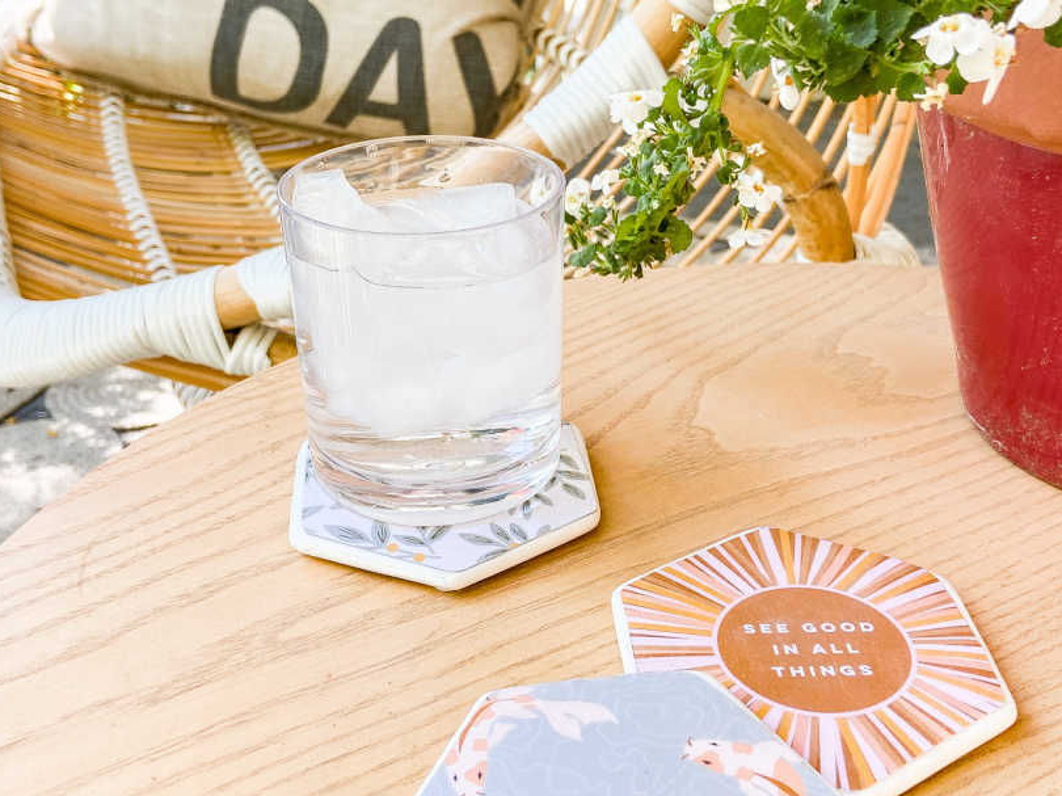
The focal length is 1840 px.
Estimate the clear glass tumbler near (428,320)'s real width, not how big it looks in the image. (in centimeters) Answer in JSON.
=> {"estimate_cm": 7.8}
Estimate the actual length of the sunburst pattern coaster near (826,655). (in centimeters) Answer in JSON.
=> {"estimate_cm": 11.0}
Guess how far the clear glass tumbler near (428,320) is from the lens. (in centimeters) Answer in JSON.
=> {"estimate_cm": 52.7}
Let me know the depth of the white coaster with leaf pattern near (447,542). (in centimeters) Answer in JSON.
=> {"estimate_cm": 54.1}
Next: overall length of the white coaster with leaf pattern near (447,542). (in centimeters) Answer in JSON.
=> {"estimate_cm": 9.1}
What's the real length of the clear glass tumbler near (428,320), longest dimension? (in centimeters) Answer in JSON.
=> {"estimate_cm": 11.3}
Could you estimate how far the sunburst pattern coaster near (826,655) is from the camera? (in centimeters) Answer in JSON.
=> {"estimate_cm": 50.0}
